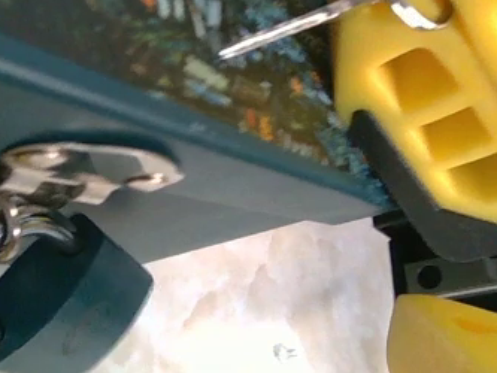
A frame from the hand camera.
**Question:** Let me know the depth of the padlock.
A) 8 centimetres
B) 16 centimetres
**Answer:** A) 8 centimetres

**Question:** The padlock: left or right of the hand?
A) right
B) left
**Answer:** B) left

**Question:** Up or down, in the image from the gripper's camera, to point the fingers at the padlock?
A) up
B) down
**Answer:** A) up

